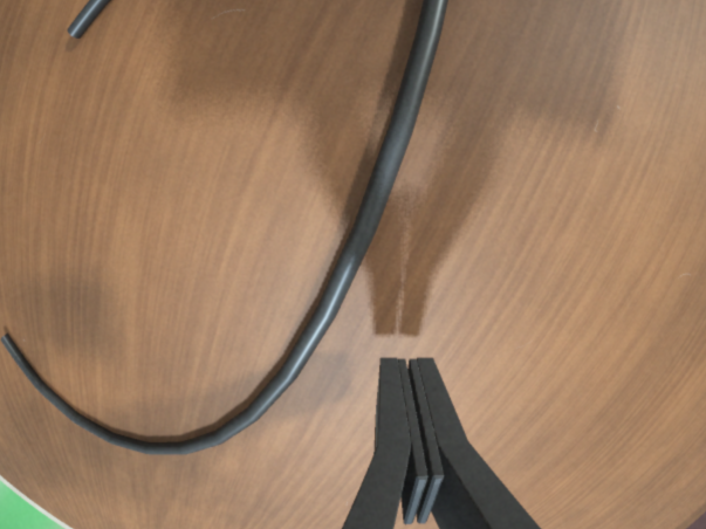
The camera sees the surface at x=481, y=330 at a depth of 10.5 centimeters.
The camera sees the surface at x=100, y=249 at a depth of 9.8 centimeters.
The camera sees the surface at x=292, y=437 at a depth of 12.5 centimeters.
